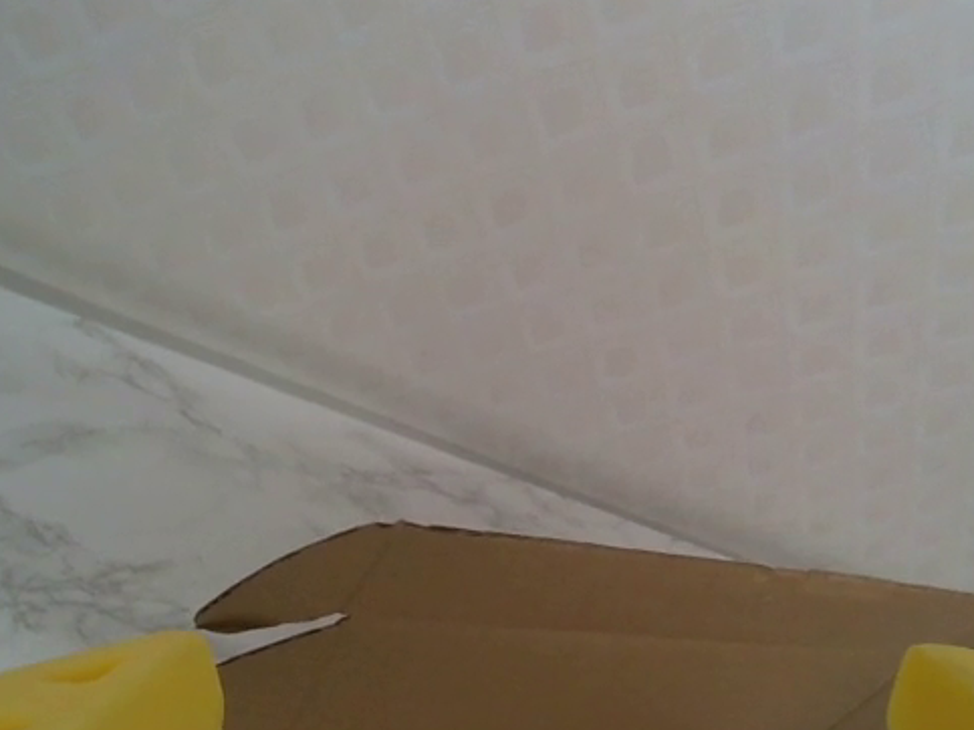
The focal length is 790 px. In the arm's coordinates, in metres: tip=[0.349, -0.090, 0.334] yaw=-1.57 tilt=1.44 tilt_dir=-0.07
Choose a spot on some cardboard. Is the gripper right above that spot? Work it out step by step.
Cardboard: pixel (527, 728)
Where the gripper would land: below the picture
Gap right in the picture: about 0.078 m
Gap up in the picture: about 0.108 m
Picture right, in the arm's axes = (cos(yaw), sin(yaw)) = (cos(-1.57), sin(-1.57)) = (0.001, -1.000)
Picture up, in the arm's axes = (-sin(yaw), cos(yaw)) = (1.000, 0.001)
Move = gap right * picture right + gap up * picture up = 0.078 * (0.001, -1.000) + 0.108 * (1.000, 0.001) = (0.108, -0.078) m
Target = tip + move = (0.349, -0.090) + (0.108, -0.078) = (0.457, -0.168) m
Length of the move = sqrt(0.108^2 + (-0.078)^2) = 0.133 m
Lined up (within 0.02 m)? 0.133 >= 0.02, so no
